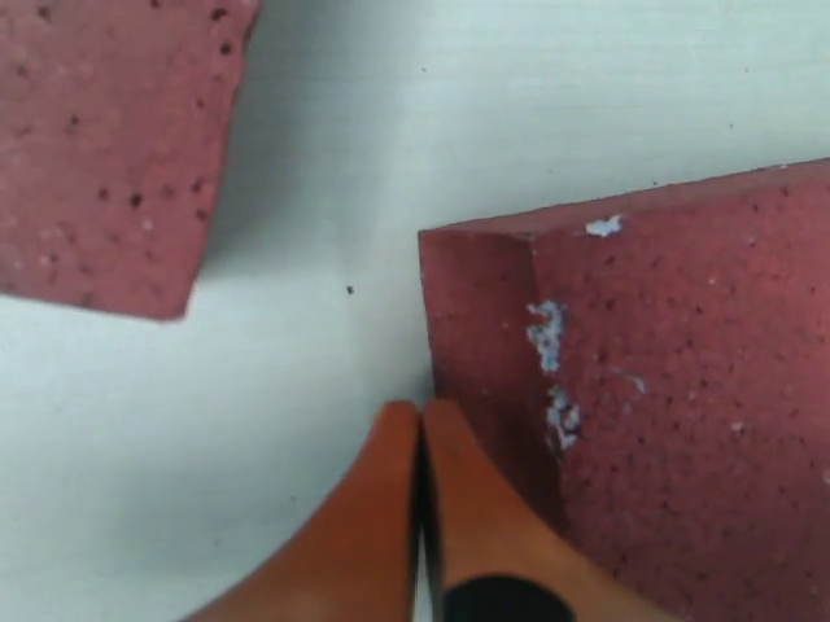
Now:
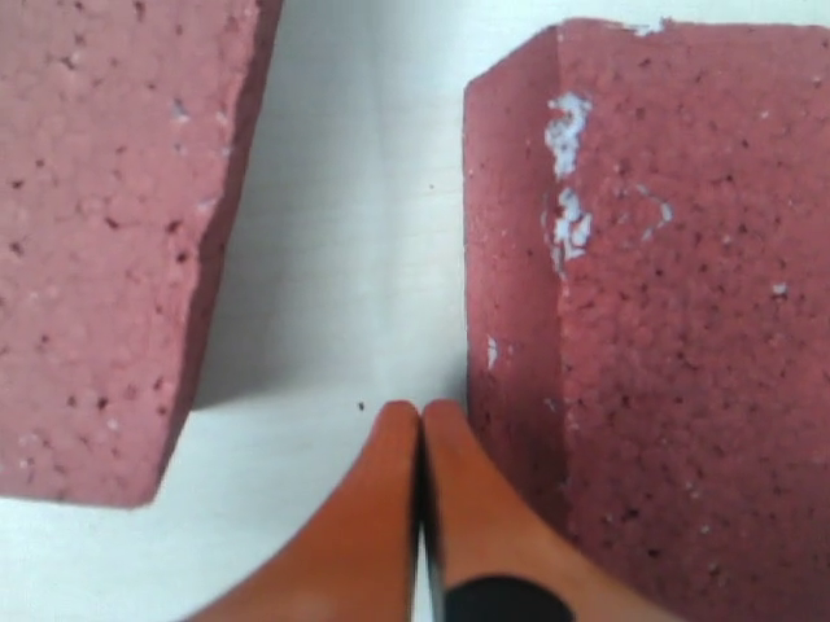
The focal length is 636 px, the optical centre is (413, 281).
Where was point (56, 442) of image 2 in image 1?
[83, 239]
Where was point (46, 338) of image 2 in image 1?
[76, 120]
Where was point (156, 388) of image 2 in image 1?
[195, 189]
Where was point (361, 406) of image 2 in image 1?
[350, 289]
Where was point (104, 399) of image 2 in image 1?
[139, 196]
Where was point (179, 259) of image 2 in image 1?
[223, 51]
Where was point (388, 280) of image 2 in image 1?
[379, 163]
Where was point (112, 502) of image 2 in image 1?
[144, 310]
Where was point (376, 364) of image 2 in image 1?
[365, 249]
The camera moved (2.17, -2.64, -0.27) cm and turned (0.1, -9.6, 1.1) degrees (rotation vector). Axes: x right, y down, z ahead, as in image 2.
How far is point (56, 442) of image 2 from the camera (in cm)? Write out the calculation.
Match in image 1: (83, 239)
Lens distortion: small
Without the rotation = (83, 239) rotated by (-0.1, 9.6, -1.1) degrees = (208, 248)
Parallax in y = 248 - 442 = -194 px
Pixels from centre = 248 - 281 = -33 px
Depth = (focal length * move down - pixels from centre * move ahead) / parallax = (636 * (-2.64) - (-33) * (-0.27)) / (-194) = (-1679.04 - 8.91) / (-194) = -1687.95 / (-194) = 8.7 cm
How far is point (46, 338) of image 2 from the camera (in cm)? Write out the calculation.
Match in image 1: (76, 120)
Lens distortion: small
Without the rotation = (76, 120) rotated by (-0.1, 9.6, -1.1) degrees = (200, 137)
Parallax in y = 137 - 338 = -201 px
Pixels from centre = 137 - 281 = -144 px
Depth = (focal length * move down - pixels from centre * move ahead) / parallax = (636 * (-2.64) - (-144) * (-0.27)) / (-201) = (-1679.04 - 38.88) / (-201) = -1717.92 / (-201) = 8.5 cm
